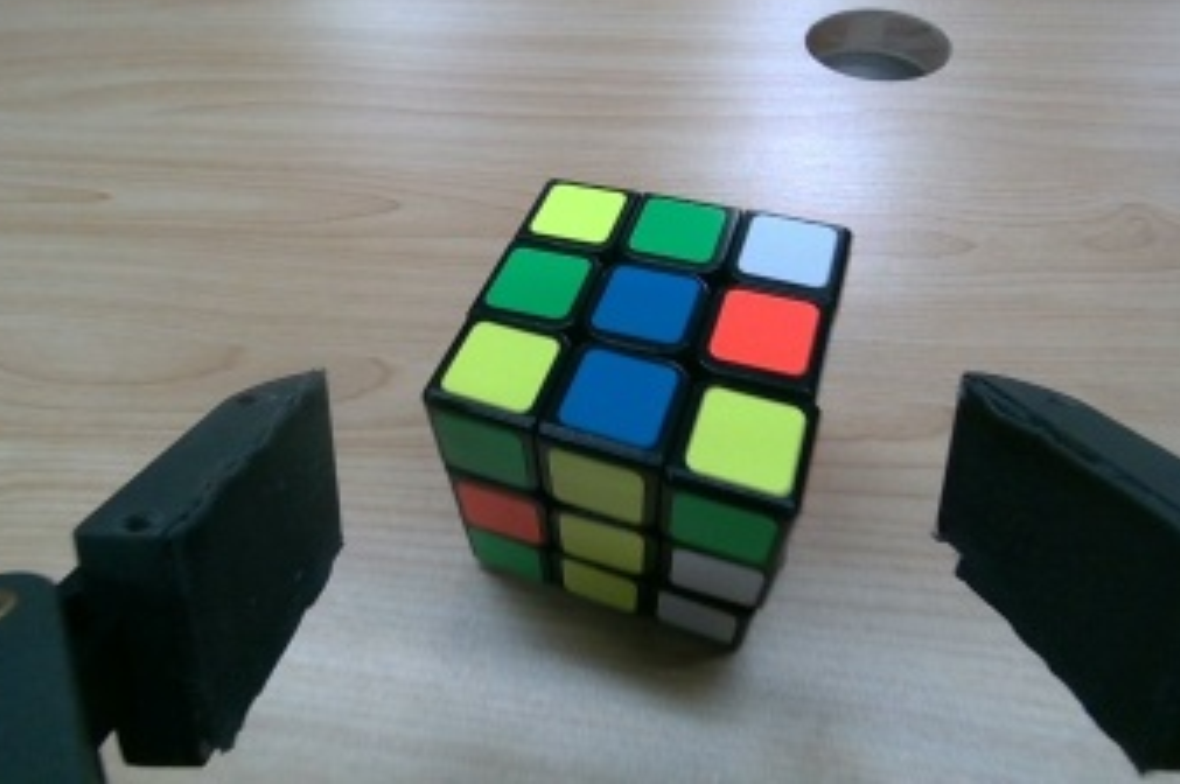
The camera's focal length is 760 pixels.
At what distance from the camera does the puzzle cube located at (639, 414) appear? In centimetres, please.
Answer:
11.1 centimetres
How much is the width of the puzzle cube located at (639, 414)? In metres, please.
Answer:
0.057 metres
